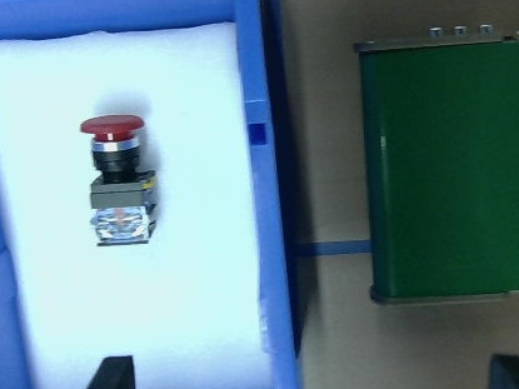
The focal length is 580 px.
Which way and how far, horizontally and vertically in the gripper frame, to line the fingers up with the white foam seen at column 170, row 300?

Aligning the claw with the white foam seen at column 170, row 300 in the tool frame takes 8.3cm to the left and 6.6cm down.

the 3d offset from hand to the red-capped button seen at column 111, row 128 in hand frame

Along the gripper's own axes, the red-capped button seen at column 111, row 128 is offset from the fingertips by 10.8cm to the left, 5.5cm up and 18.8cm forward.

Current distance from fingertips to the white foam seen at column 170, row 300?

The distance separating the white foam seen at column 170, row 300 from the fingertips is 25.2cm.

